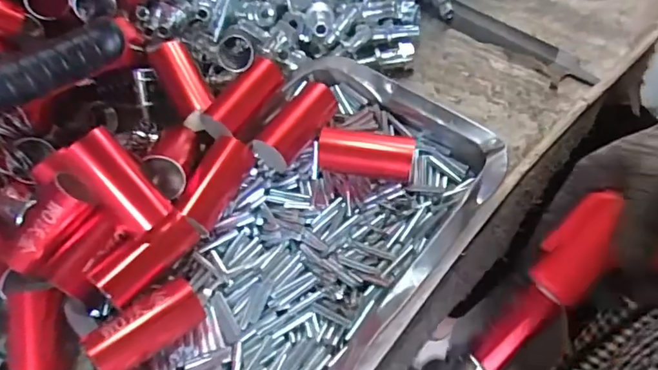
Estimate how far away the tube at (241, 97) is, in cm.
36.1
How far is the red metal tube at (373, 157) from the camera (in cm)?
33.7
